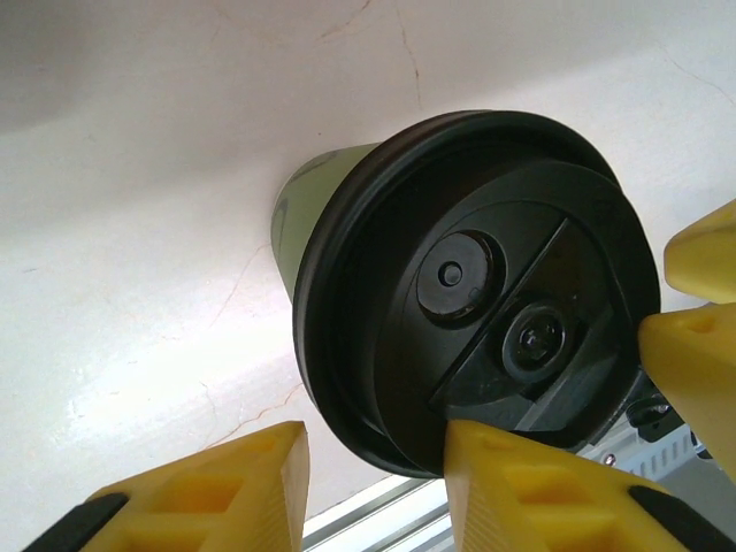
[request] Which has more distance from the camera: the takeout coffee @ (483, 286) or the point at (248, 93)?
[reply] point at (248, 93)
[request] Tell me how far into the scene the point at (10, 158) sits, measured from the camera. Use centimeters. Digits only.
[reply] 15.3
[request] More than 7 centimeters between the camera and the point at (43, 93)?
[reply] Yes.
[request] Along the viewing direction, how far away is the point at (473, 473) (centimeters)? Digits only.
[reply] 7.0
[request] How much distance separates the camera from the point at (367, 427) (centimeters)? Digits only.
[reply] 9.6
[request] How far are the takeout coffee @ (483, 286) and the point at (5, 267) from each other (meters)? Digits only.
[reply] 0.168
